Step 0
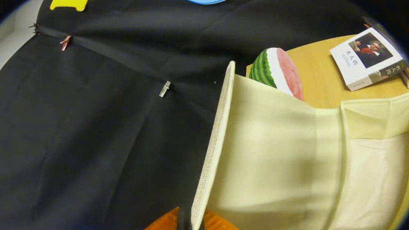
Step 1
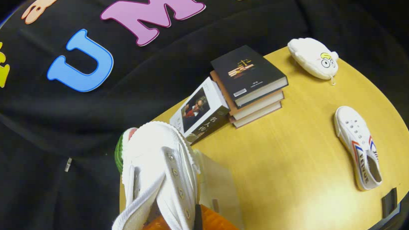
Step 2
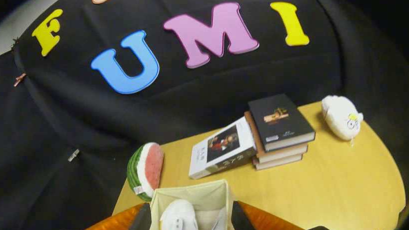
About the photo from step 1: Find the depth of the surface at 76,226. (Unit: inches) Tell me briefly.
About 20.1 inches from the camera.
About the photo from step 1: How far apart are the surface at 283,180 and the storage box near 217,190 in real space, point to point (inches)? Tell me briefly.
I'd say 7.2 inches.
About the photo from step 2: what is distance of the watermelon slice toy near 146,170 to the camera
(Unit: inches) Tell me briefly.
Close to 21.6 inches.
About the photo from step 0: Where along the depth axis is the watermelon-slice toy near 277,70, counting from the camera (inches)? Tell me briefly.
Roughly 16.2 inches from the viewpoint.
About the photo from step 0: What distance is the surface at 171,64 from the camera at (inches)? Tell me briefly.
Around 33.2 inches.
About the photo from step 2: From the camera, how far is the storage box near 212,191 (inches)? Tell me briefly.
13.4 inches or so.
